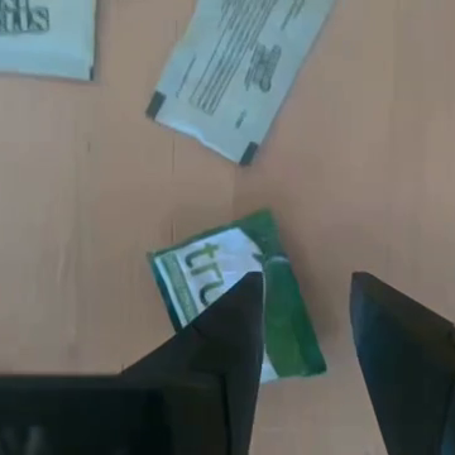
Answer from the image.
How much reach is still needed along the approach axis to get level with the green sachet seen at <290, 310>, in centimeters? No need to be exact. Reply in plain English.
That'd be 1 cm.
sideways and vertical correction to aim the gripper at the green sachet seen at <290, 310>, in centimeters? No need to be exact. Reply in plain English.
0 cm to the left and 1 cm down.
